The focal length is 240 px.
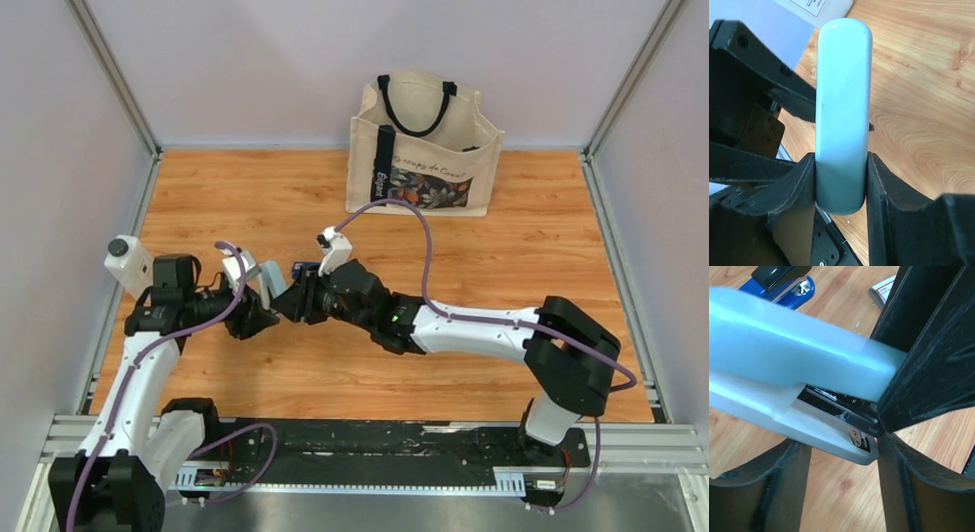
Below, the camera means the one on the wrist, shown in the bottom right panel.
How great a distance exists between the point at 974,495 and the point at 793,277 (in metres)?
0.26

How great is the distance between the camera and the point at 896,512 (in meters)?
0.09

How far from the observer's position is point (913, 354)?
0.09 metres

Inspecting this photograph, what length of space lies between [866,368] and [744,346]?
4.2 cm

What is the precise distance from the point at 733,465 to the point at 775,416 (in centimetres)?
18.8

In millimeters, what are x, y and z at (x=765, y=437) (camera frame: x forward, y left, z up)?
(260, 83, -41)

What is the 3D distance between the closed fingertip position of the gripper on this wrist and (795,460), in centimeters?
5.6

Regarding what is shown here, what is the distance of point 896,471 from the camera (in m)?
0.09

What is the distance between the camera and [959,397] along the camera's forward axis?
95mm

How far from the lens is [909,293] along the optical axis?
10.4 centimetres

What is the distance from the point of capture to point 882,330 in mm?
112

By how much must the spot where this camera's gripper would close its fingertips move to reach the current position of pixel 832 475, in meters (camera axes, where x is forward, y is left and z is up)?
(0.115, 0.011, -0.065)

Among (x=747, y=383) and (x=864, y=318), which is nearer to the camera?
(x=747, y=383)

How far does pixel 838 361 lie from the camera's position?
0.08 meters

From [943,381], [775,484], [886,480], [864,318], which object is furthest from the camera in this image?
[864,318]

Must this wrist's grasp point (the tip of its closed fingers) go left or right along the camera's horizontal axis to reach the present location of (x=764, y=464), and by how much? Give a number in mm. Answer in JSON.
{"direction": "left", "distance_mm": 28}

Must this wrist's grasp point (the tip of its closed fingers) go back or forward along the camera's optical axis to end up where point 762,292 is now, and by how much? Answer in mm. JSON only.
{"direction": "forward", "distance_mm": 91}

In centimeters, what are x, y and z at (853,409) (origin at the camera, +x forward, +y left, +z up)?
(11.0, -0.5, -0.5)

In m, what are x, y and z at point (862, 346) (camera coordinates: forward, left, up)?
(0.092, -0.008, 0.020)

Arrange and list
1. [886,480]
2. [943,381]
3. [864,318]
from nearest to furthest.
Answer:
[943,381]
[886,480]
[864,318]

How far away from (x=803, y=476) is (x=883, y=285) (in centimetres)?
28.7

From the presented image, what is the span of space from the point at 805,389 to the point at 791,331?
0.113 feet

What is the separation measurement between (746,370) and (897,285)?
75mm

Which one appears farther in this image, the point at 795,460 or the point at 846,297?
the point at 846,297

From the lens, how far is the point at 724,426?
255 millimetres

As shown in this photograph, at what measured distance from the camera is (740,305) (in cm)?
7.5

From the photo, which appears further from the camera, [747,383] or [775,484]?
[747,383]
